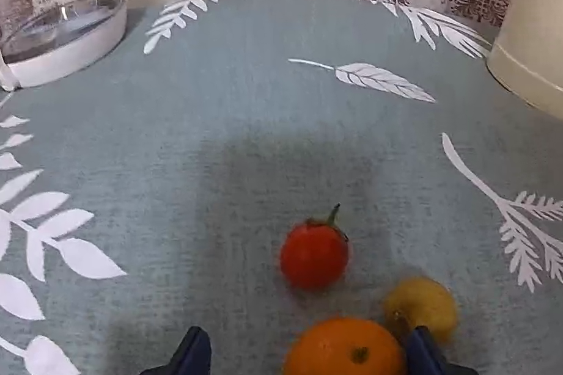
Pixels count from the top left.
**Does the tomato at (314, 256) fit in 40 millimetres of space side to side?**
yes

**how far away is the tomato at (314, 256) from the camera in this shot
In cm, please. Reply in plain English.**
In camera coordinates, the tomato at (314, 256) has a depth of 13.9 centimetres.

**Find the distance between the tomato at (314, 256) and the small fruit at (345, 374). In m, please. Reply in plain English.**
The distance from the tomato at (314, 256) to the small fruit at (345, 374) is 0.051 metres.

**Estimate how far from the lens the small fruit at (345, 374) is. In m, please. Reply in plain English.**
Measured from the camera, the small fruit at (345, 374) is 0.100 metres away.

